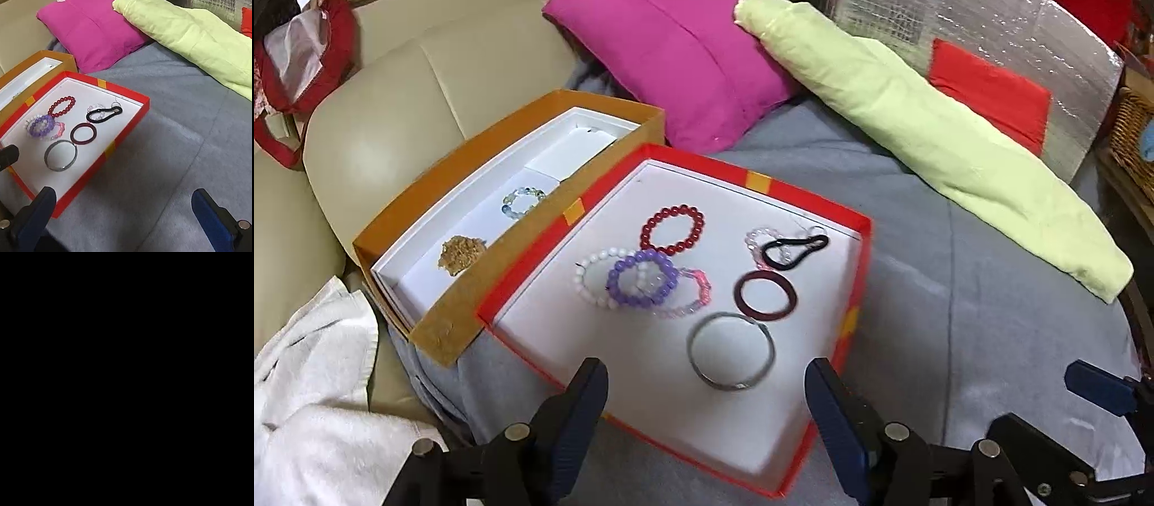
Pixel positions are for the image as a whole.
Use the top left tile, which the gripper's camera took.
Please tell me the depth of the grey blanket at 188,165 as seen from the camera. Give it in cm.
25.3 centimetres

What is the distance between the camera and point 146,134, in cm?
29.8 centimetres

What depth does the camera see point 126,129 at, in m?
0.275 metres

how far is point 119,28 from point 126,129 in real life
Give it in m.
0.361 metres

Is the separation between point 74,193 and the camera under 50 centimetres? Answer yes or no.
Yes

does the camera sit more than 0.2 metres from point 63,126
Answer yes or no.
Yes

